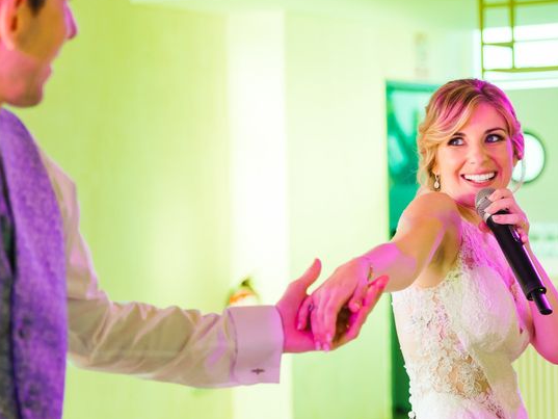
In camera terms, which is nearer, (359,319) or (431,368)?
(359,319)

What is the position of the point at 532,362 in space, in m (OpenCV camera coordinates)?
(1.35, 0.82, 5.76)

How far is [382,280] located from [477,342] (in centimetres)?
63

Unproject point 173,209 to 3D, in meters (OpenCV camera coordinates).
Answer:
(-0.60, 0.00, 6.08)

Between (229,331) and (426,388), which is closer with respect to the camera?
(229,331)

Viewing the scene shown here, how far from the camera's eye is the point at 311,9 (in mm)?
6260

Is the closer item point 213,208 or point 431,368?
point 431,368

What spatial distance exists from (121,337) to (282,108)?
470 centimetres

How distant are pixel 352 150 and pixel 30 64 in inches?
218

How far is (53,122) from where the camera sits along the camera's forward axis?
5.26 meters

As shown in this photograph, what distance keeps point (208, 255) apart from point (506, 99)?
3838mm

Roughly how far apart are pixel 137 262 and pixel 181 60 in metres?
1.19

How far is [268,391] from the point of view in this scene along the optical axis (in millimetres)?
6392

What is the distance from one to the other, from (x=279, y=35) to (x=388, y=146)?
145 cm

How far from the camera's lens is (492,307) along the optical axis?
2453 mm

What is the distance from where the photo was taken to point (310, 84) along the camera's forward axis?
651cm

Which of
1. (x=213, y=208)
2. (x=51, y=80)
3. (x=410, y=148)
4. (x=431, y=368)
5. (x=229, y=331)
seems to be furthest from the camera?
(x=410, y=148)

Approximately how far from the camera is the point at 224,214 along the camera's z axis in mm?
6473

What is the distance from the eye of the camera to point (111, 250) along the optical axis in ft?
18.5

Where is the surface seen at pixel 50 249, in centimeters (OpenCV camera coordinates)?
(-31, 5, 148)

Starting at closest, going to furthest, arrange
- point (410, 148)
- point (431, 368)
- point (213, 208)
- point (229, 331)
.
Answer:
point (229, 331), point (431, 368), point (213, 208), point (410, 148)

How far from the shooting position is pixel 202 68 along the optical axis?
6.31 metres

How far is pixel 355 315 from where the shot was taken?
187cm
